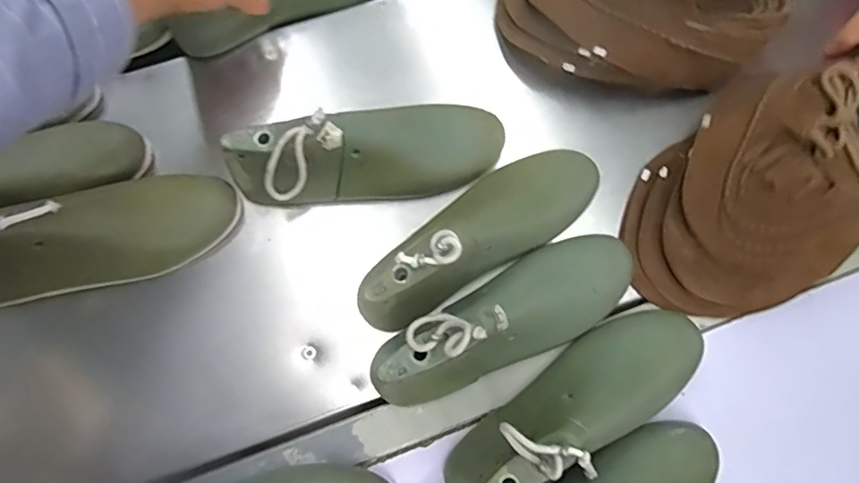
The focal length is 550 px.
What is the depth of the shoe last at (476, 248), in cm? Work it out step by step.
Opposite edges: (357, 307), (594, 163)
Real size ≈ 24.2 cm
Size in the image = sqrt((594 - 357)^2 + (307 - 163)^2) = 277 px
Depth = focal length * real size / size in the image = 550 * 24.2 / 277 = 48.1 cm
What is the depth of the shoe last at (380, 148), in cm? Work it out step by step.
Opposite edges: (225, 160), (505, 143)
Real size ≈ 25.6 cm
Size in the image = sqrt((505 - 225)^2 + (160 - 143)^2) = 281 px
Depth = focal length * real size / size in the image = 550 * 25.6 / 281 = 50.1 cm
